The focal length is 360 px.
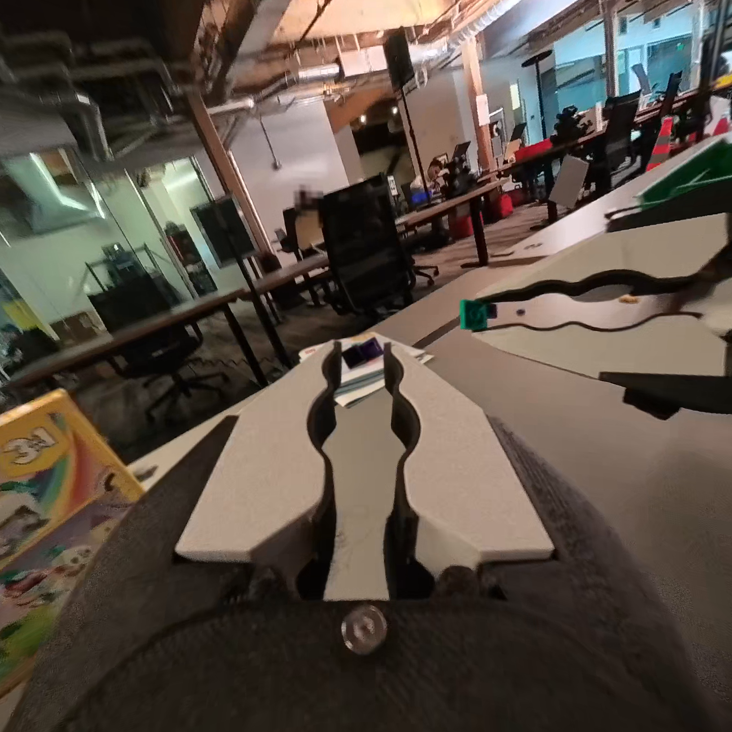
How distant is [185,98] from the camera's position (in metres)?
4.27

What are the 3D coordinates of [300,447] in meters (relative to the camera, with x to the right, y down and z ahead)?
(-0.015, 0.019, 0.085)

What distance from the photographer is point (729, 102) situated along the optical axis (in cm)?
508.2

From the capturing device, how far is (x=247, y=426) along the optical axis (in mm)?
91

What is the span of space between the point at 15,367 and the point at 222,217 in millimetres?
4885

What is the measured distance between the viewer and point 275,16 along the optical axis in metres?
3.45

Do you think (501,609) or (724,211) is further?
(724,211)

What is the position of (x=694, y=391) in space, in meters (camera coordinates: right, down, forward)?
(0.131, 0.011, 0.143)

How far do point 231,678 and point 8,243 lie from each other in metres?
6.72

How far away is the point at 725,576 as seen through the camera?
14.4 centimetres

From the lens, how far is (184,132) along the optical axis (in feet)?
16.23

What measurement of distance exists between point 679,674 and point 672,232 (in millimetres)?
168

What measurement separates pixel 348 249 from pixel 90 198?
16.292ft

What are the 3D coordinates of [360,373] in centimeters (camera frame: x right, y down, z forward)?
(-0.6, 1.0, 42.3)

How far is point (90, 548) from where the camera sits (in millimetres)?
234

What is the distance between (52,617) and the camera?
222mm

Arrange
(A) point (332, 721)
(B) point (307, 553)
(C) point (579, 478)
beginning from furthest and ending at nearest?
(C) point (579, 478), (B) point (307, 553), (A) point (332, 721)

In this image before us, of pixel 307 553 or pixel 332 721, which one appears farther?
pixel 307 553

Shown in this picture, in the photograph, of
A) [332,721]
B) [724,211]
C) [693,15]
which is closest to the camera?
[332,721]

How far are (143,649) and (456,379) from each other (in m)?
0.35

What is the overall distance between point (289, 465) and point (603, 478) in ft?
0.67

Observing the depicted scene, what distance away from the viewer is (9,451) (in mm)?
208

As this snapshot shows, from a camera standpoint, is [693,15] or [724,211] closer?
[724,211]
